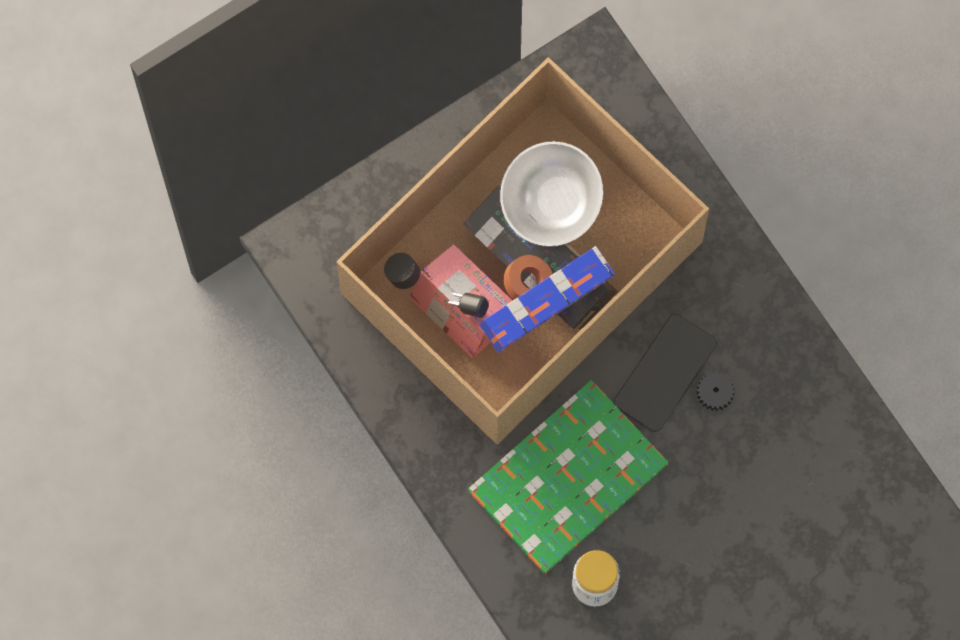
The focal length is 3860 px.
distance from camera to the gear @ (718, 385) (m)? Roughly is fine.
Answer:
about 5.2m
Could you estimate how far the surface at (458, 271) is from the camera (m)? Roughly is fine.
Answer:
about 5.2m
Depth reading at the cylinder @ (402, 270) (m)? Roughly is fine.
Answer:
about 5.2m
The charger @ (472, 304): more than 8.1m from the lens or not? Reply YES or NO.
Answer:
NO
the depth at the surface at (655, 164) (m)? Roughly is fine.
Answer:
about 5.1m
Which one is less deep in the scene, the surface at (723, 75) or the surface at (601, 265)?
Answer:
the surface at (601, 265)
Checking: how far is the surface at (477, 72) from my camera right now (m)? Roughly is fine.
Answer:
about 6.1m
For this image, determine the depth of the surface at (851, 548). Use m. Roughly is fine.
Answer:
about 5.2m
